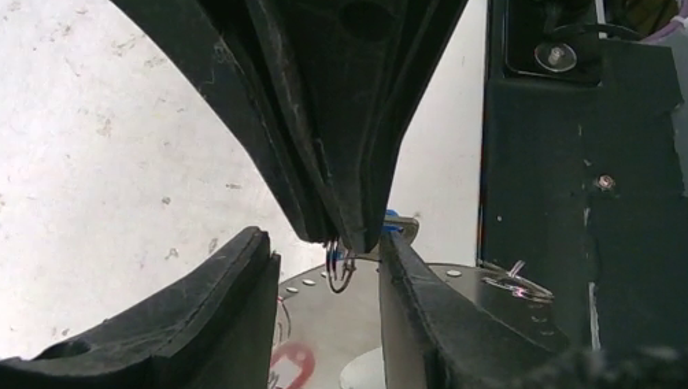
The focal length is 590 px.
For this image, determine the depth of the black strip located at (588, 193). 37.9 cm
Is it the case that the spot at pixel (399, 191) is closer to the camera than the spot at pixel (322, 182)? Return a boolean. false
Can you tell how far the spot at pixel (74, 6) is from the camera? 45.9 cm
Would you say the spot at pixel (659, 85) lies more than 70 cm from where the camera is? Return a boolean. false
